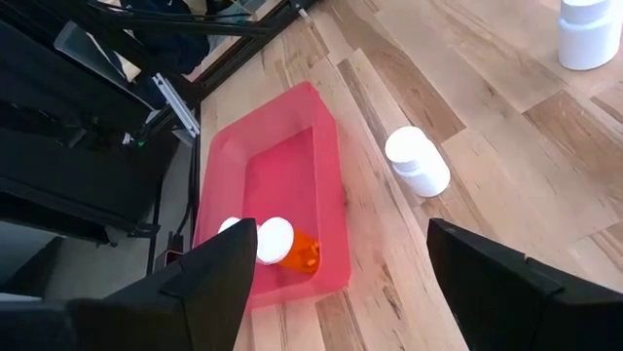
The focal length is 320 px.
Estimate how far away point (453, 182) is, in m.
0.302
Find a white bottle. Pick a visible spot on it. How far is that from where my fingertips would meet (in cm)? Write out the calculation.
Where the fingertips would meet: pixel (347, 230), depth ~ 10.9 cm
White bottle: pixel (412, 152), depth ~ 26.1 cm
Forward = object depth - fingertip depth = 26.1 - 10.9 = 15.2 cm
Right of the fingertips ~ 6.8 cm
Down from the fingertips ~ -3.8 cm
Distance = sqrt(forward**2 + right**2 + down**2) = sqrt(15.2**2 + 6.8**2 + (-3.8)**2) = 17.1 cm
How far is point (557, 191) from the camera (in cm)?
24.9
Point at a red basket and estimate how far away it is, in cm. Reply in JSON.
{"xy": [274, 178], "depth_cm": 45.8}
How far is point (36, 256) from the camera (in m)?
3.502
